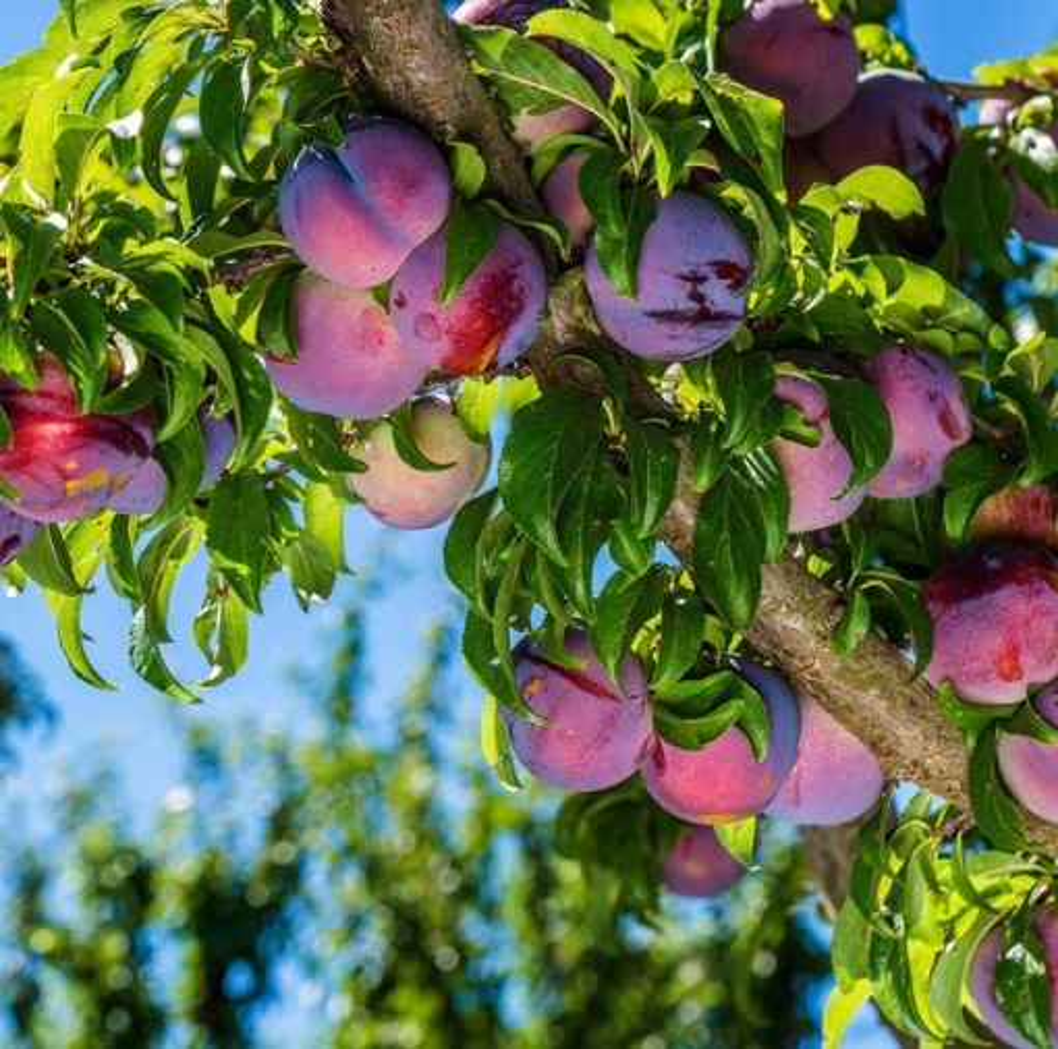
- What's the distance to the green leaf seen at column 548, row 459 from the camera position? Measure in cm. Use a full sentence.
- The picture puts the green leaf seen at column 548, row 459 at a depth of 86.1 centimetres.
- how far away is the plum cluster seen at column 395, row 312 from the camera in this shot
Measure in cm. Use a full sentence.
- The z-distance from the camera to the plum cluster seen at column 395, row 312 is 86.8 centimetres.
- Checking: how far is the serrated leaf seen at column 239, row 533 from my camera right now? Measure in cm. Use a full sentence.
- From where the picture was taken, the serrated leaf seen at column 239, row 533 is about 93.6 centimetres away.
